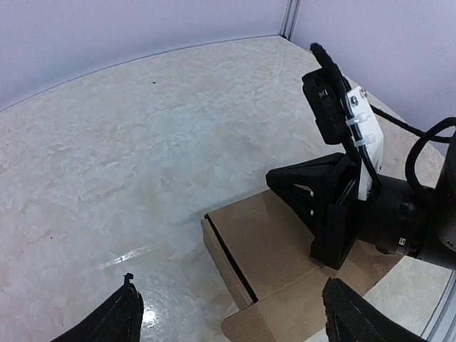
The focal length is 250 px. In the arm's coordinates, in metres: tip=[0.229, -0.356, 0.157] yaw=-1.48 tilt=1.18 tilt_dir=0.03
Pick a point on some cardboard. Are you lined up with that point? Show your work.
Cardboard: pixel (257, 241)
Where the gripper would land if lowered straight down: (210, 328)
Error right in the image ≈ 0.035 m
Error up in the image ≈ 0.069 m
Image right, in the arm's axes = (cos(yaw), sin(yaw)) = (cos(-1.48), sin(-1.48)) = (0.091, -0.996)
Image up, in the arm's axes = (-sin(yaw), cos(yaw)) = (0.996, 0.091)
Move = error right × image right + error up × image up = 0.035 × (0.091, -0.996) + 0.069 × (0.996, 0.091) = (0.072, -0.029) m
New position = tip + move = (0.229, -0.356) + (0.072, -0.029) = (0.301, -0.385) m
Length of the move = √(0.072² + (-0.029)²) = 0.078 m
Lined up (within 0.02 m)? 0.078 ≥ 0.02, so no
